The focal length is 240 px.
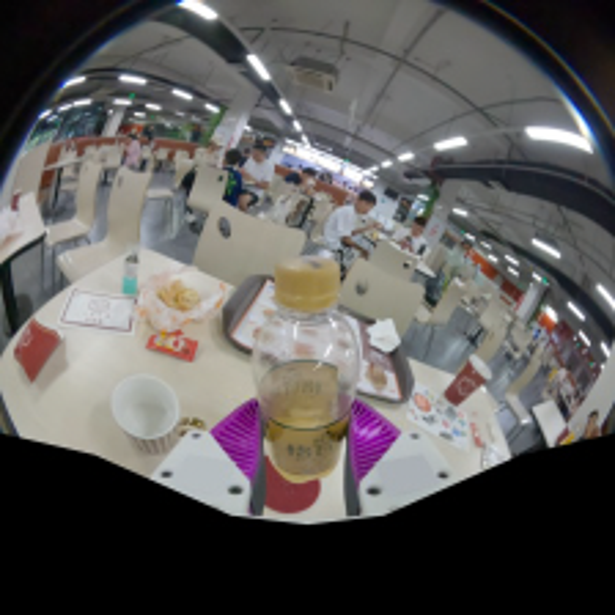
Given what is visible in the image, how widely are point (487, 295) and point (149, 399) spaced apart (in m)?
4.89

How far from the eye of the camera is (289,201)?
8.376 feet

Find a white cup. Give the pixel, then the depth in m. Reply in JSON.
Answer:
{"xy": [144, 410], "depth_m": 0.220}

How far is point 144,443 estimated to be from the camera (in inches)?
6.48

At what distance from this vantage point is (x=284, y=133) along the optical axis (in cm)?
587.1

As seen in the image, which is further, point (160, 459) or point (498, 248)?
point (498, 248)

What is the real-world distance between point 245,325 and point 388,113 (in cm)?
567.8

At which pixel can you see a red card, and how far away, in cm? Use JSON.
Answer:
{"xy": [171, 347], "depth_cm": 32.5}

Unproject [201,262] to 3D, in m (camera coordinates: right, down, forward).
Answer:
(-0.368, -0.151, 0.757)

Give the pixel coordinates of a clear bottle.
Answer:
[306,380]

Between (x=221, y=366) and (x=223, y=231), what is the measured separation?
0.53m

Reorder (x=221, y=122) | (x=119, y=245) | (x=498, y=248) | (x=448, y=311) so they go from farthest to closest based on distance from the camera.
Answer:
(x=498, y=248)
(x=221, y=122)
(x=448, y=311)
(x=119, y=245)

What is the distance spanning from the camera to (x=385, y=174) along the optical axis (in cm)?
654.4

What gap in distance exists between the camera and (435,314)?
1.82 meters

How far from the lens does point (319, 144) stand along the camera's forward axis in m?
6.31

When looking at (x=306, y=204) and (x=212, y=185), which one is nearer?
(x=212, y=185)

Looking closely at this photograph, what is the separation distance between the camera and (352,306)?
828 millimetres

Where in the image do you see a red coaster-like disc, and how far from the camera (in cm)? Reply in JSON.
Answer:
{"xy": [286, 498], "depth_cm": 21.5}

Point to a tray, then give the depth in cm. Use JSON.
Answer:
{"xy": [253, 317], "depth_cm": 49.2}

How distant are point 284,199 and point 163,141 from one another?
4882 mm

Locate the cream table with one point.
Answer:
(83, 372)

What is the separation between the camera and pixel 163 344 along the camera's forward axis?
1.055ft

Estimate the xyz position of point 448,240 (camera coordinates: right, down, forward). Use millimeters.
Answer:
(4214, -1987, 6147)
